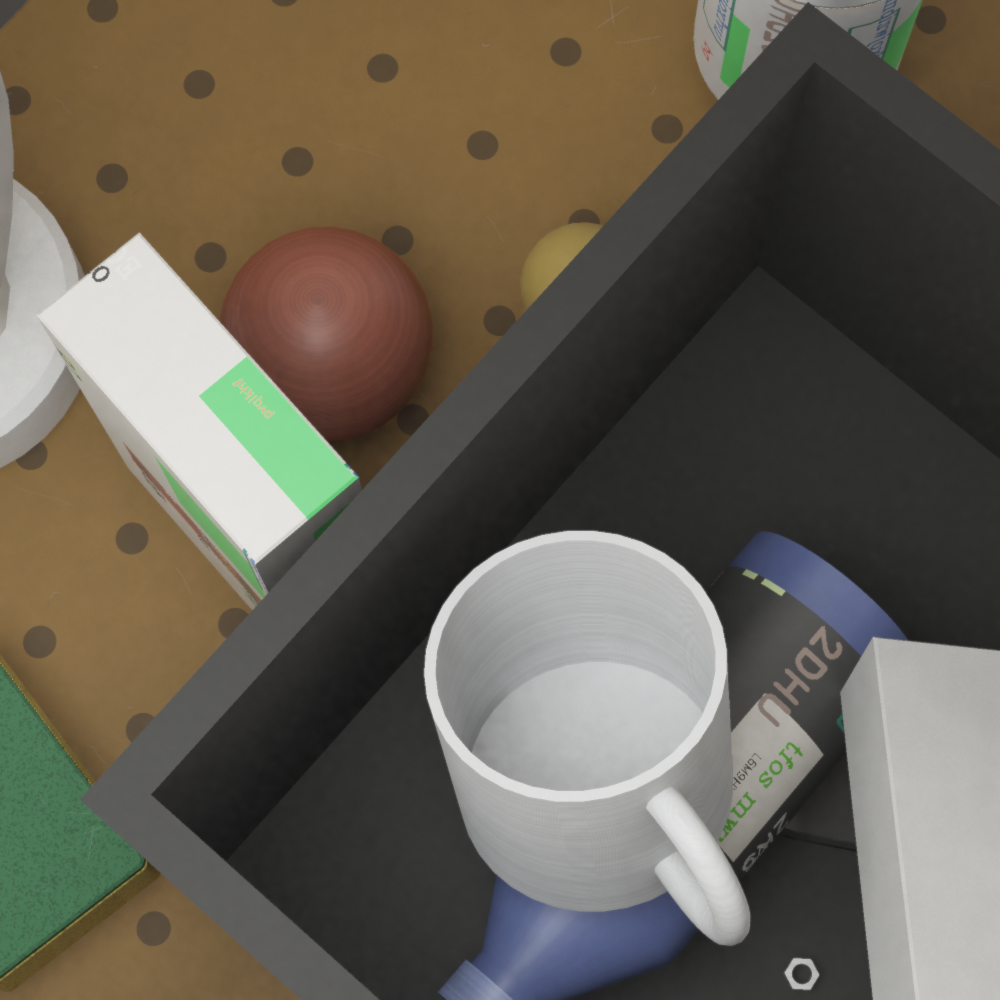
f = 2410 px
the box seen at (198, 419) distance to camera: 66.0 cm
point-to-point distance the box seen at (198, 419)–the ball seen at (333, 326): 11.4 cm
closest to lens, the spot at (949, 962) or the ball seen at (333, 326): The spot at (949, 962)
the mug seen at (590, 711) observed depth: 72.6 cm
